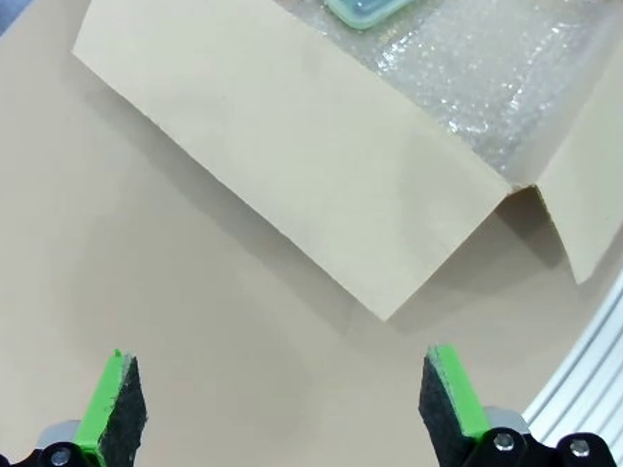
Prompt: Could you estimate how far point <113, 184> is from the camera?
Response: 402 mm.

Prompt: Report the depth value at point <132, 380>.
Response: 128 mm.

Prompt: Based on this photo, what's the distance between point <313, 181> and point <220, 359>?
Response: 161 mm.

